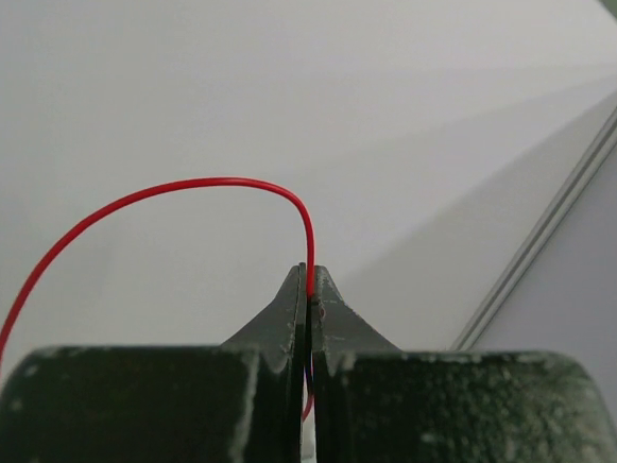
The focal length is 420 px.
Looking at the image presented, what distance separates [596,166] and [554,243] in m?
0.164

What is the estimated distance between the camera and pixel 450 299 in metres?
0.818

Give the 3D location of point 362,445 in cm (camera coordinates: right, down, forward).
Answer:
(0.4, 1.6, 3.2)

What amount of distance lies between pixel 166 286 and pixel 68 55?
27.5 cm

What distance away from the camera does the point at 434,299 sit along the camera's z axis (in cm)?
79.3

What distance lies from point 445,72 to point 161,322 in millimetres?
492

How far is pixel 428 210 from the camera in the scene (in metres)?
0.655

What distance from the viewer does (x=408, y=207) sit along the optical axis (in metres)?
0.633

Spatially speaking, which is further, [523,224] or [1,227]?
[523,224]

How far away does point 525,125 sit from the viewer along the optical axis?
0.654m

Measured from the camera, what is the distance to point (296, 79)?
45.0 centimetres

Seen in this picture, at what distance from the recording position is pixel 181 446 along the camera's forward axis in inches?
1.19

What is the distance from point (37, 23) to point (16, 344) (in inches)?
13.64

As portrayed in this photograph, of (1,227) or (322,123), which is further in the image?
(322,123)

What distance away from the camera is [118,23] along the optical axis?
0.355 metres

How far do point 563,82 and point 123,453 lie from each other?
2.557 ft

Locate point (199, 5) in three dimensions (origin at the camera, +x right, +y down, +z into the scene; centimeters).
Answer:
(-10.0, -20.5, 37.3)

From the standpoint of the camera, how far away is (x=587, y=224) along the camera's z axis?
0.772m

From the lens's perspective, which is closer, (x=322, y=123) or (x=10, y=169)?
(x=10, y=169)

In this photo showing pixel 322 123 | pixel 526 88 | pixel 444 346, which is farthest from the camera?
pixel 444 346

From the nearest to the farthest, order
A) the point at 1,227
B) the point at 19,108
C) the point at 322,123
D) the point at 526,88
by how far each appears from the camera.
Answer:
the point at 19,108 < the point at 1,227 < the point at 322,123 < the point at 526,88

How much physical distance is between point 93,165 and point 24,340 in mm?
230

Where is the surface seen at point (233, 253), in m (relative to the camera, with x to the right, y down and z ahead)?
(-0.097, 0.028, 0.535)
